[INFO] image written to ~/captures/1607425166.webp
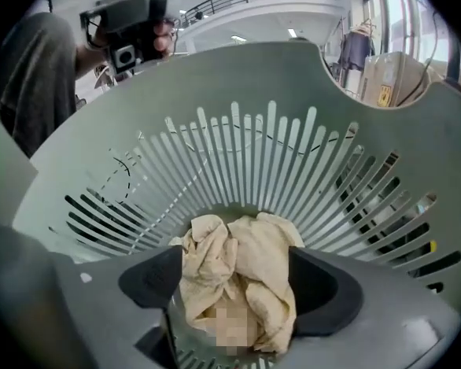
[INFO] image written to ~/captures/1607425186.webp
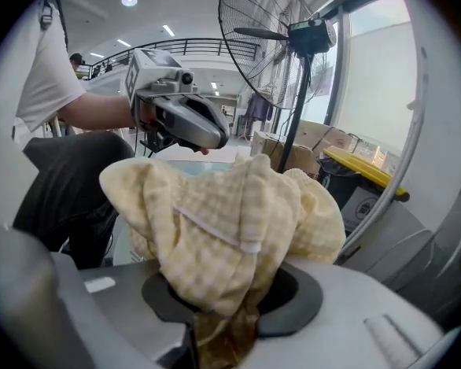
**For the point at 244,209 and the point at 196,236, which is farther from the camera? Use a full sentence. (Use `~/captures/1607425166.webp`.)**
Ranking the point at 244,209 and the point at 196,236 by depth, the farther comes out as the point at 244,209.

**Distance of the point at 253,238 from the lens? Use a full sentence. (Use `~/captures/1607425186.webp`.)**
The point at 253,238 is at a depth of 6cm.

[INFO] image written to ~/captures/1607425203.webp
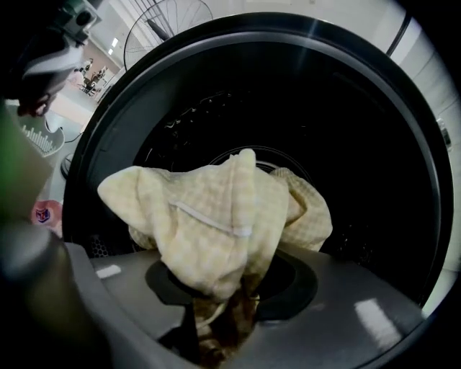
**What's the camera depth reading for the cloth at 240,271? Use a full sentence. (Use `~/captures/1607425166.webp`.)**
Measured from the camera, the cloth at 240,271 is 19cm away.

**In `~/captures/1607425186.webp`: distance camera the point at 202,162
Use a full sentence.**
The camera's distance to the point at 202,162 comes out to 146cm.

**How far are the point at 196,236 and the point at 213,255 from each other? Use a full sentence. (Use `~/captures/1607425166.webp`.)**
distance from the point at 196,236 to the point at 213,255 is roughly 5cm

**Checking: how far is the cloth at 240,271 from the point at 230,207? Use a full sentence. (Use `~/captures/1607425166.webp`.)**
Measured point to point, the cloth at 240,271 and the point at 230,207 are 14cm apart.

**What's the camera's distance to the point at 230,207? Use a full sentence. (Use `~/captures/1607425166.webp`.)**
Seen from the camera, the point at 230,207 lies at a depth of 28cm.

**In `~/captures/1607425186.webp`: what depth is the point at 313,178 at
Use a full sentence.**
Relative to the camera, the point at 313,178 sits at a depth of 85cm.

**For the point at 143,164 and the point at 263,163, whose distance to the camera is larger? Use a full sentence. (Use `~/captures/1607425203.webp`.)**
Of the two, the point at 143,164 and the point at 263,163, the farther is the point at 263,163.

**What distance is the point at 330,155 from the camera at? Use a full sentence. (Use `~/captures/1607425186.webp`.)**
The estimated depth of the point at 330,155 from the camera is 44cm.

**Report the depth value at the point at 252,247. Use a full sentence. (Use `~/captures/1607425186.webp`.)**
The camera's distance to the point at 252,247 comes out to 6cm.

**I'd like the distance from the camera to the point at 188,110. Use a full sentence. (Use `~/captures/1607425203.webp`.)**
Judging by eye, the point at 188,110 is 25cm from the camera.

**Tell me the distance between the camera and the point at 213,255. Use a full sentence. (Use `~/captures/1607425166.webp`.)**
The point at 213,255 appears at a camera distance of 19cm.

